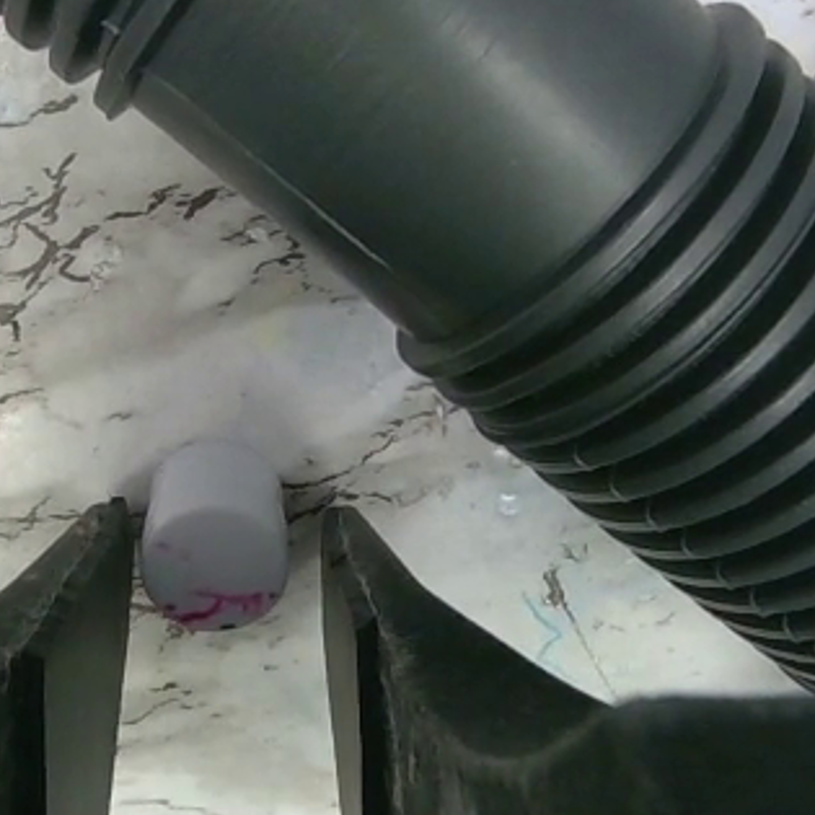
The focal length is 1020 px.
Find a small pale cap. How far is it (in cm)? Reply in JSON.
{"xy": [213, 521], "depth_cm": 13.5}
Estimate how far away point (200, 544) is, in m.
0.135
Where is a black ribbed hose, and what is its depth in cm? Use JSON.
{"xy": [542, 107], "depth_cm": 8.0}
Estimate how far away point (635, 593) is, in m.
0.162
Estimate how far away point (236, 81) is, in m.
0.083
